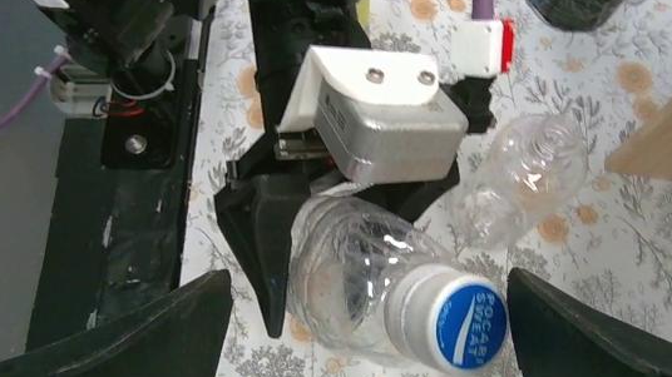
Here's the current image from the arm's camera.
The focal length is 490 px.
Q: If the bottle at pixel (534,168) gets picked up only if it is not closer to the camera than the white cap at pixel (444,312), does the bottle at pixel (534,168) get picked up?
A) yes B) no
A: A
Q: If the white cap at pixel (444,312) were slid straight up to the top edge of the photo, would it still be in the right half?
A) yes B) no
A: A
Q: If the photo were a map with north at the top, would the bottle at pixel (534,168) be south of the white cap at pixel (444,312)?
A) yes B) no
A: B
Q: Is the sign of range_to(the bottle at pixel (534,168)) minus range_to(the white cap at pixel (444,312)) negative or positive?
A) negative B) positive
A: B
Q: If the robot turns its camera a little to the right, does the bottle at pixel (534,168) move toward the middle of the view?
A) no B) yes
A: B
Q: Where would you grab the bottle at pixel (534,168), its left or right side, to pull it out toward the nearest side edge of the image?
A) right B) left
A: A
